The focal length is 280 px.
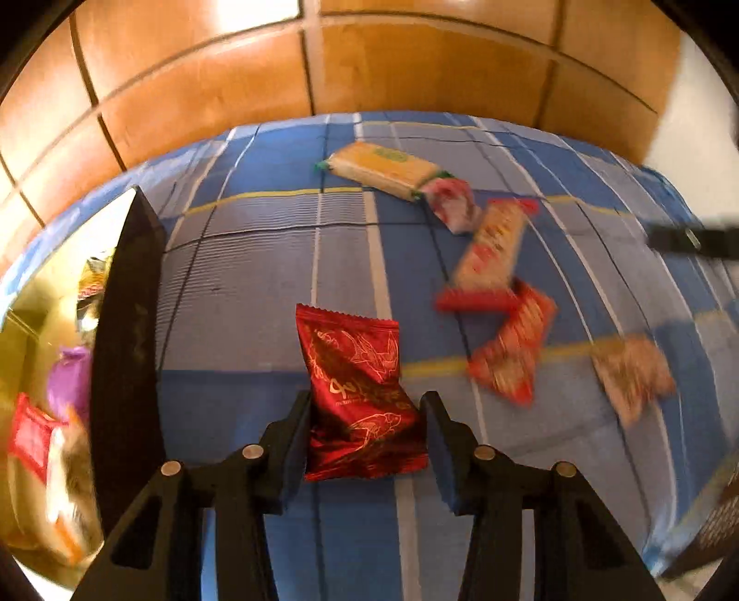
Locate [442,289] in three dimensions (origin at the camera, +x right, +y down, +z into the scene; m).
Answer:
(0.044, -0.019, 0.162)

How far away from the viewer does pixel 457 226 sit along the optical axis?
7.17 inches

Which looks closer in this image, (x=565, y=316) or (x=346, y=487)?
(x=346, y=487)

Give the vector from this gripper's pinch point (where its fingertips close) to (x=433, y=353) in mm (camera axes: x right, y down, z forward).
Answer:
(33, -19, 9)

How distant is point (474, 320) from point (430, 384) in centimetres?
4.6

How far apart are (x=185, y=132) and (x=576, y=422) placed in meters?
0.58

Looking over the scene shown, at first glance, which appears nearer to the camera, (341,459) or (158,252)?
(341,459)

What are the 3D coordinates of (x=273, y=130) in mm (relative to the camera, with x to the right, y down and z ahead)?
(-121, -245, 287)

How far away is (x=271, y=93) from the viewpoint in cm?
29.7

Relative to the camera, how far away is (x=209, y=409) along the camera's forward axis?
0.400ft

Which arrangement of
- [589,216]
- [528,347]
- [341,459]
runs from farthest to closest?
[589,216], [528,347], [341,459]

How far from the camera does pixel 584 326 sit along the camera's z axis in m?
0.15

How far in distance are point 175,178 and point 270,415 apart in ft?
1.01

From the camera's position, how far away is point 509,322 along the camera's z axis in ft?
0.44

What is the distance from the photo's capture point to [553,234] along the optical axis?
19.2 centimetres

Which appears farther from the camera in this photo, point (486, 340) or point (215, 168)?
point (215, 168)

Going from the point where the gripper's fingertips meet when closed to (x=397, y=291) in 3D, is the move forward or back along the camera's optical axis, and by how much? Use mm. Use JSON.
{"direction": "forward", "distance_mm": 30}

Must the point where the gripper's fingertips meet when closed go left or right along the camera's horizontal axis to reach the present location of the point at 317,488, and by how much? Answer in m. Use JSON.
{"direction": "left", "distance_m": 0.021}

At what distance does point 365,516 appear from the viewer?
0.10 m

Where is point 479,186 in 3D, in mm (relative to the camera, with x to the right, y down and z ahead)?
(101, -123, 221)

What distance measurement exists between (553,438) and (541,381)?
1.25 inches

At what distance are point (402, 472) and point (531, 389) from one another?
0.241 ft

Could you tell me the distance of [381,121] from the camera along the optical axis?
294 mm

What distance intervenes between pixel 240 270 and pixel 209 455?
11.4 centimetres

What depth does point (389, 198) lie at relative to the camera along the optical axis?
0.21 m

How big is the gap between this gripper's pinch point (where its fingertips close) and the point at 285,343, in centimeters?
5.0

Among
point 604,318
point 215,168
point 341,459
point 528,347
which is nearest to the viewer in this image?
point 341,459
